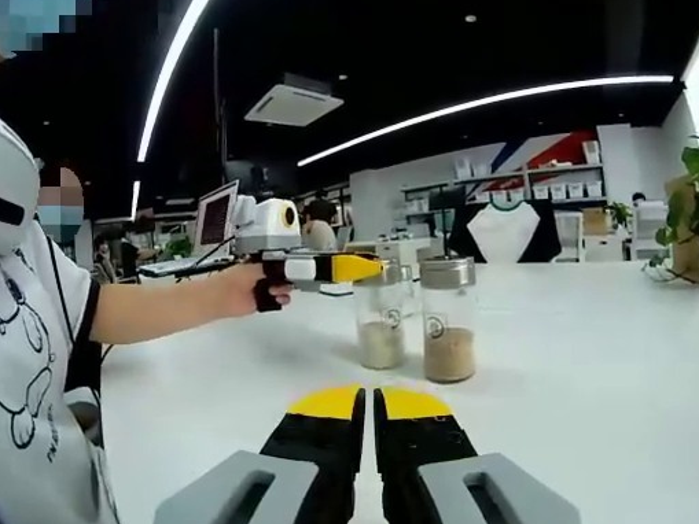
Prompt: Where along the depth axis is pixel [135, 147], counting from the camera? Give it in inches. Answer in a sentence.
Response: Pixel [135, 147] has a depth from the camera of 133.6in.

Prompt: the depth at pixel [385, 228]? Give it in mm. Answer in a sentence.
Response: Relative to the camera, pixel [385, 228] sits at a depth of 5437mm.

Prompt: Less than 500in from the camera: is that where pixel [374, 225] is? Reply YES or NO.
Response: YES.

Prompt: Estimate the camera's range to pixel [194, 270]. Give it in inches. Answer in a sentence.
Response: The z-distance from the camera to pixel [194, 270] is 29.0in.

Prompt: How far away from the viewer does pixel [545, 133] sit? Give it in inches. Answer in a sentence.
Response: Measured from the camera, pixel [545, 133] is 151.9in away.

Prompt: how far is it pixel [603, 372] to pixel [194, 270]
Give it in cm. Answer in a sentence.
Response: The distance from pixel [603, 372] to pixel [194, 270] is 88.4cm.

